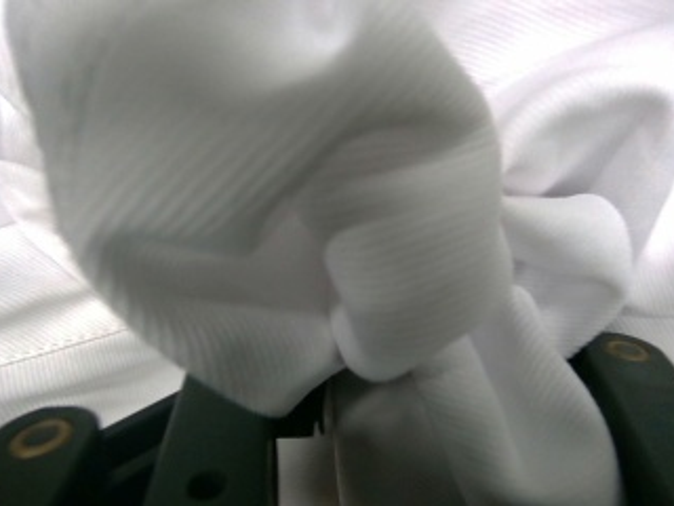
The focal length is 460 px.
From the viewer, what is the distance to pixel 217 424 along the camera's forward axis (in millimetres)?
64

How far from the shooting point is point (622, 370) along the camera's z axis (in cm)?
6.9

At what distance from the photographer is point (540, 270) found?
0.082 meters

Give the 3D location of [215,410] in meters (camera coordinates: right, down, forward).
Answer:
(-0.017, 0.023, 0.067)

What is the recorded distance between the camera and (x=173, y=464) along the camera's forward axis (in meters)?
0.057

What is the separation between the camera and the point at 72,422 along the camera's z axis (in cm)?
6.4

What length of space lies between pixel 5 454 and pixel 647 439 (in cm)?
8.1

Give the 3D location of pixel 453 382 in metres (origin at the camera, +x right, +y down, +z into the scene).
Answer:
(0.016, 0.018, 0.063)

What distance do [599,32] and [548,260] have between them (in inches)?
1.80

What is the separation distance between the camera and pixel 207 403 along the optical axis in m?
0.068

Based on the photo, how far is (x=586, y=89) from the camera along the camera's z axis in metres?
0.081

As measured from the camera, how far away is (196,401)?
0.224ft

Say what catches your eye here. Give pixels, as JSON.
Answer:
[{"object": "cloth", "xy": [258, 190]}]
